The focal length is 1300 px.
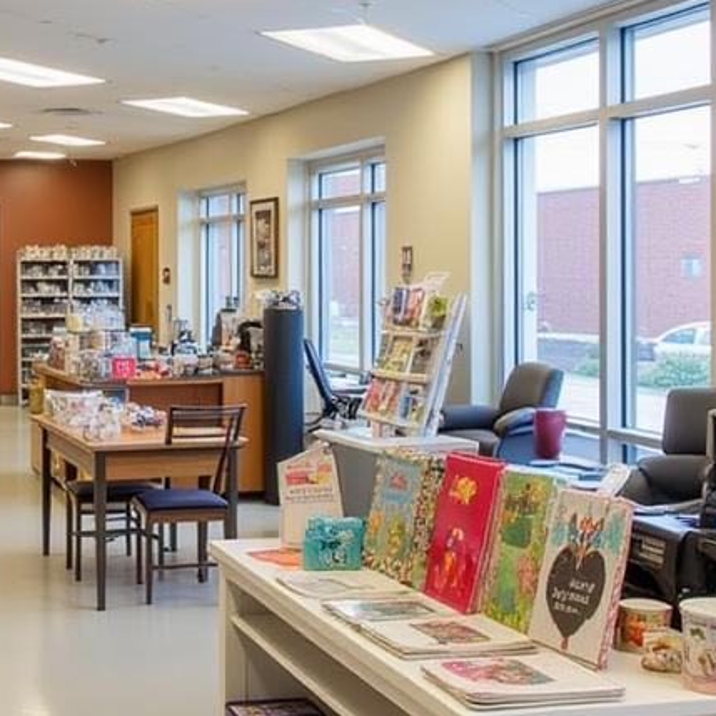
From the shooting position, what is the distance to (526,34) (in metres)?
8.55

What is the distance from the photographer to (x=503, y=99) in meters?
9.07

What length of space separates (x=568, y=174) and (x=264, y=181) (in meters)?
4.55

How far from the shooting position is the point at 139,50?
8.88 meters

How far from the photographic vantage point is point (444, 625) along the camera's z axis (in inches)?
109

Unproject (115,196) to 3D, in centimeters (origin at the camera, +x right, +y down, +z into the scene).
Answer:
(-330, -221, 1752)

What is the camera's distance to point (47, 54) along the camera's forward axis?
8.96m

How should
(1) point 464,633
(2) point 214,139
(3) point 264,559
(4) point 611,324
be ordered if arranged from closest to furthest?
(1) point 464,633 < (3) point 264,559 < (4) point 611,324 < (2) point 214,139

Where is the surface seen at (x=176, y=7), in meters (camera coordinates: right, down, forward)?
(-1.05, -2.02, 7.49)

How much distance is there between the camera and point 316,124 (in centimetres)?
1147

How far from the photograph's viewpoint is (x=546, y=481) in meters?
2.74

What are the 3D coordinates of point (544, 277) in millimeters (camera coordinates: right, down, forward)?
(1225, -532, 8976)

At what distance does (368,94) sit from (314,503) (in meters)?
7.45

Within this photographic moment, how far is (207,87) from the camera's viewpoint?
35.0ft

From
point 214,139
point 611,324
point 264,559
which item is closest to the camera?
point 264,559

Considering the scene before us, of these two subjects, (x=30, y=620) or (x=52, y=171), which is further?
(x=52, y=171)

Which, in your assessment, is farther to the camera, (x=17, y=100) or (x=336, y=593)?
(x=17, y=100)

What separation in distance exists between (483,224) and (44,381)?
3.52 metres

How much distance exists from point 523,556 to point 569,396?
19.7ft

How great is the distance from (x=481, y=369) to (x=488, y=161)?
1.44 metres

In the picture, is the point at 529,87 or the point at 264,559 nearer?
the point at 264,559

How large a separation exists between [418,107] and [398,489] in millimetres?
6800

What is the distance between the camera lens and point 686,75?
7.50 m
